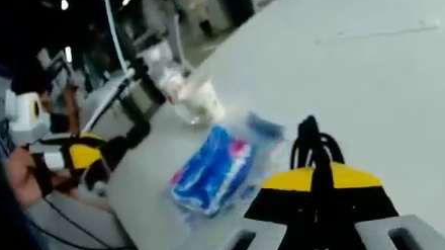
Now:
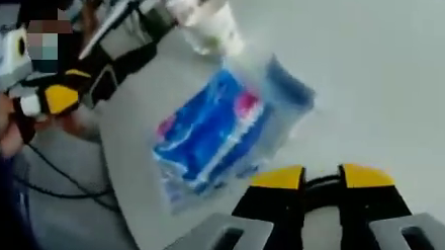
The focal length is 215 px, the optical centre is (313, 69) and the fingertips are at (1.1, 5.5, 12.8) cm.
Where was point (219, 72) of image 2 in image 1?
[214, 128]
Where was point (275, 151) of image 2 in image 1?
[266, 173]
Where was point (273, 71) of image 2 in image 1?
[252, 121]
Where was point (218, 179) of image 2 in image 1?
[227, 203]
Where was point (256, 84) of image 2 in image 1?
[241, 132]
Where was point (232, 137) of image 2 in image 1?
[231, 172]
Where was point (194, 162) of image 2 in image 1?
[206, 195]
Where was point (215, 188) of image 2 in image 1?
[227, 209]
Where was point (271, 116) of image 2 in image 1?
[258, 151]
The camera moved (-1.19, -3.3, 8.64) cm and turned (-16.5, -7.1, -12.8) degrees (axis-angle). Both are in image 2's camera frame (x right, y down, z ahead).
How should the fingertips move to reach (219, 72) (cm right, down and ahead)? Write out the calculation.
Same point in image 1: (214, 128)
Lens distortion: too large to triangulate
Depth by eye ≈ 21.3 cm
Right of the camera ≈ -10.0 cm
Down from the camera ≈ 0.3 cm
Offset = (right, down, depth) − fingertips = (-10.0, 0.3, 21.3) − (1.1, 5.5, 12.8) = (-11.1, -5.2, 8.5) cm
Between the fingers? no
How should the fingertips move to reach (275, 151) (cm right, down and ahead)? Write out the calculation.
Same point in image 1: (266, 173)
Lens distortion: too large to triangulate
Depth by eye ≈ 18.1 cm
Right of the camera ≈ -3.4 cm
Down from the camera ≈ 7.3 cm
Offset = (right, down, depth) − fingertips = (-3.4, 7.3, 18.1) − (1.1, 5.5, 12.8) = (-4.5, 1.8, 5.3) cm
Between the fingers? no
